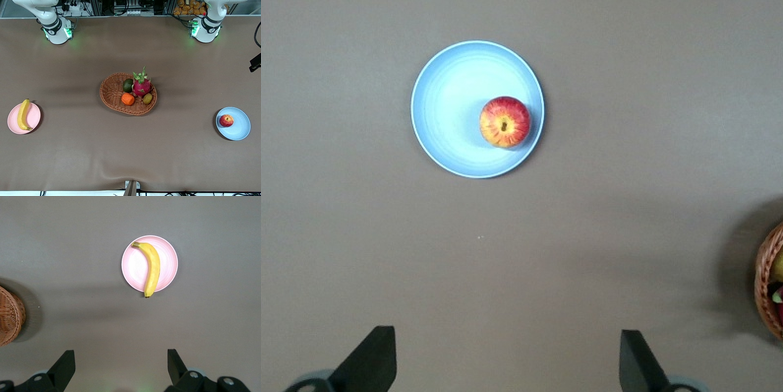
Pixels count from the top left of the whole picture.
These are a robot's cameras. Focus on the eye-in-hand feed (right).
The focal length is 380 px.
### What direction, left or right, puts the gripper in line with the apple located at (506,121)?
Left.

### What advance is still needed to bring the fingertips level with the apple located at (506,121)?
374 mm.

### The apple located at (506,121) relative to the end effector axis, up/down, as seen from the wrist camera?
Up: 147 mm.

